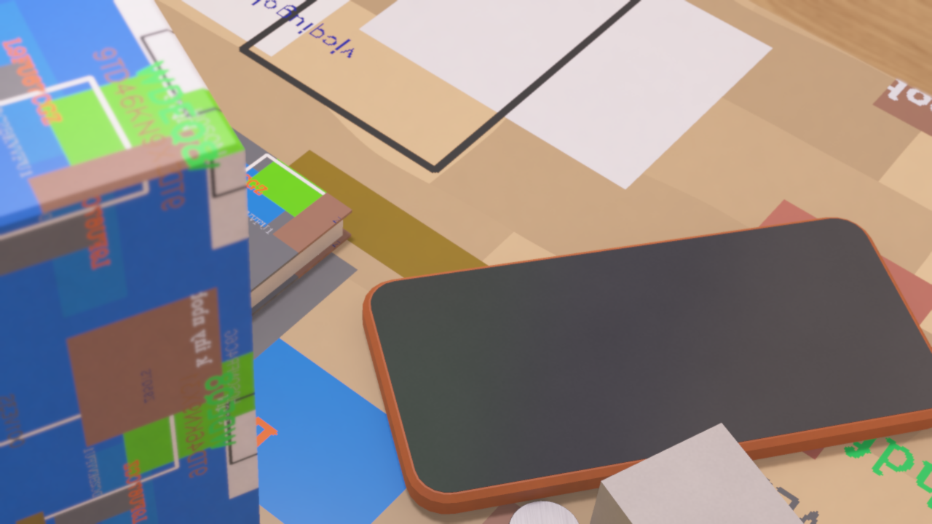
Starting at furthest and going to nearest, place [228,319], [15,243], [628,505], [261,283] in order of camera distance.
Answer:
[261,283] > [628,505] > [228,319] > [15,243]

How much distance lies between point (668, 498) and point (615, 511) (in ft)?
0.039

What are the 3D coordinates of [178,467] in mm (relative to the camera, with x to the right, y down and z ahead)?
(-44, 31, 236)

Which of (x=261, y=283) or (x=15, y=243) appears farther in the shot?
(x=261, y=283)

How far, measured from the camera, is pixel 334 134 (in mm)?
460

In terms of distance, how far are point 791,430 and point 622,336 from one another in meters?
0.050

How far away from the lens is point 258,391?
1.303ft

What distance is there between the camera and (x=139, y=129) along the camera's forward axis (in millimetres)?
193

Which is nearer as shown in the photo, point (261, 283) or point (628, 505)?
point (628, 505)

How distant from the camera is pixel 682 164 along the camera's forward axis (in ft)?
1.519

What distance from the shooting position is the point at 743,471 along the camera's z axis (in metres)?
0.352

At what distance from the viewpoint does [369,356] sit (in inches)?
16.04

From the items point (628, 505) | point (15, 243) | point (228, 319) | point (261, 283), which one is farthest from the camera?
point (261, 283)

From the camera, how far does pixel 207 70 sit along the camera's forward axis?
473mm

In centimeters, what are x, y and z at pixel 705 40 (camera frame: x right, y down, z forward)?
(7.7, -7.2, 50.1)

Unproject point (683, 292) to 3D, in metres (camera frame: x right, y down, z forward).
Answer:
(0.059, 0.008, 0.420)

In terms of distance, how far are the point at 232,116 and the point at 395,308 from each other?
0.092 metres

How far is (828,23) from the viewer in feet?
4.860

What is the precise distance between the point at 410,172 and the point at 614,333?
8.4 centimetres

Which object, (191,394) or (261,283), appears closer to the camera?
(191,394)

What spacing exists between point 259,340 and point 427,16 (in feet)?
0.461

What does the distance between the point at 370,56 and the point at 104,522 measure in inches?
10.56

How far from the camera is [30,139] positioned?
190mm
